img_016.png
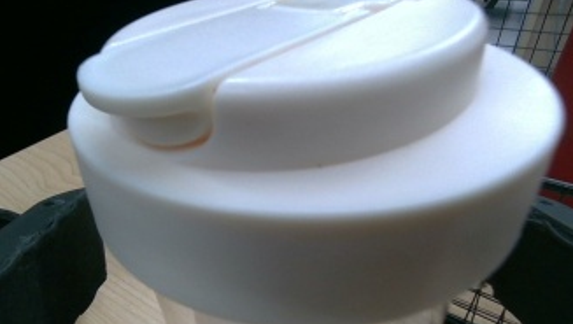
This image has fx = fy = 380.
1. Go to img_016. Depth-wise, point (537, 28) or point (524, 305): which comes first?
Point (524, 305)
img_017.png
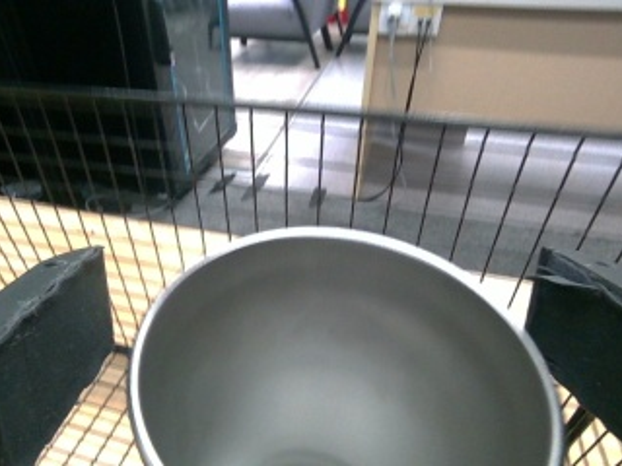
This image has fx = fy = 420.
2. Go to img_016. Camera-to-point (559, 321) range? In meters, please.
About 0.070m
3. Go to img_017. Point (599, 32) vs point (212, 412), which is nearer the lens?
Point (212, 412)
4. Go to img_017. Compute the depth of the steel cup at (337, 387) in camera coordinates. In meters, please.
About 0.127m
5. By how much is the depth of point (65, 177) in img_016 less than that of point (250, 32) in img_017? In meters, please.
2.534m
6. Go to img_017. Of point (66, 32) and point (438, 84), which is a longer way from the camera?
Point (438, 84)
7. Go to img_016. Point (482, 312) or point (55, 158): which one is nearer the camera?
Point (482, 312)
